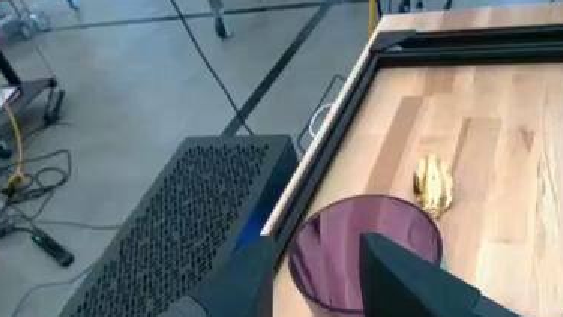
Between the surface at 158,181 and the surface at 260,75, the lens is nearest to the surface at 158,181.
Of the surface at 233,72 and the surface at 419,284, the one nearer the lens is the surface at 419,284.
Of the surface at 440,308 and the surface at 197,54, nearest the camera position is the surface at 440,308.
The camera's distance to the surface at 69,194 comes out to 2.1 m.
